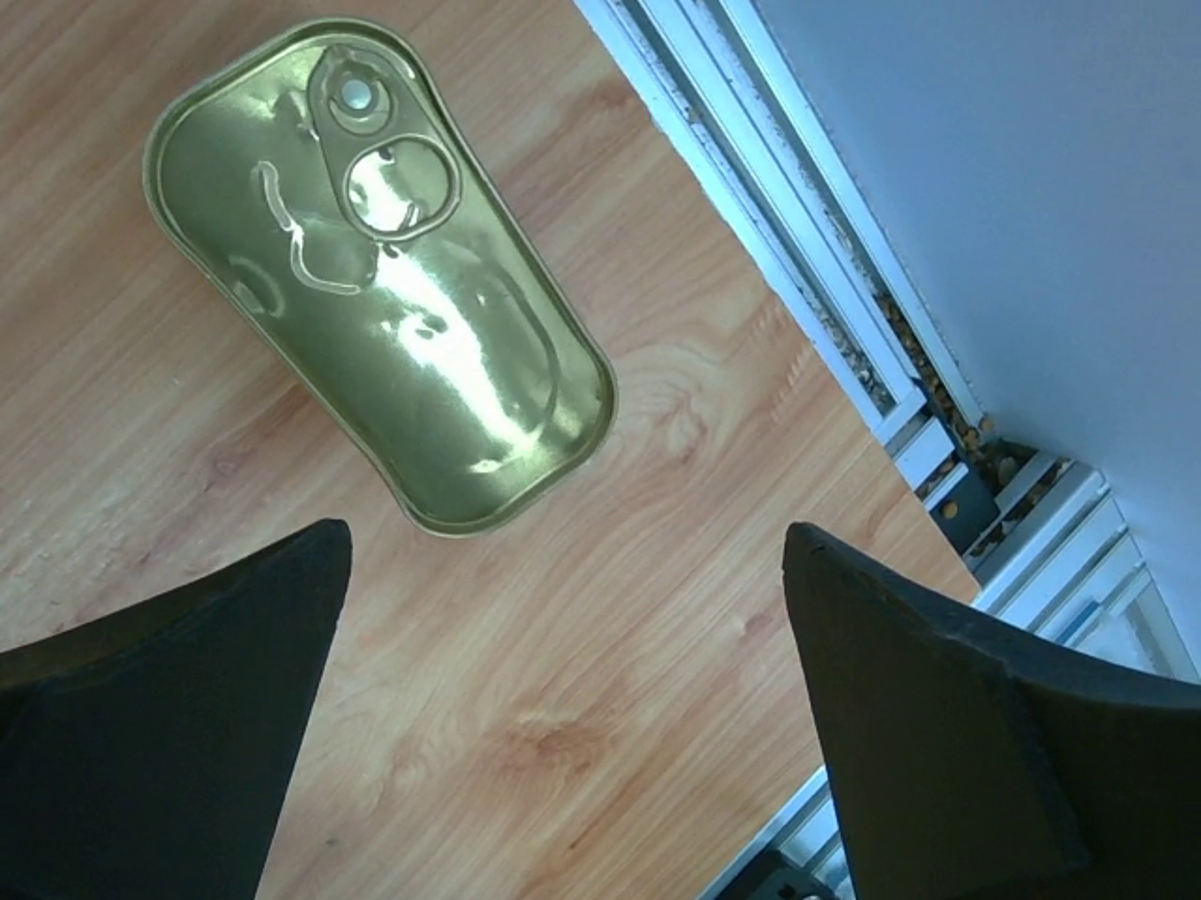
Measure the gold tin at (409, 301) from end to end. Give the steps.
Physical size ≈ 10.0 cm
Endpoints: (233, 66), (548, 486)
Size in the image = √((548 - 233)² + (486 - 66)²) = 525 px
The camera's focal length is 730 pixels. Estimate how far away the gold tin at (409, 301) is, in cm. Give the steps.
Distance from the camera = focal length × physical size / size in the image = 730 × 10.0 / 525 = 13.9 cm
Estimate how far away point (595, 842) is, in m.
0.274
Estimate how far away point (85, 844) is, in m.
0.074
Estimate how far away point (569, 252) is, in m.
0.203
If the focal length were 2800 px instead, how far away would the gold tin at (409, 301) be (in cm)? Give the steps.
Distance from the camera = focal length × physical size / size in the image = 2800 × 10.0 / 525 = 53.3 cm
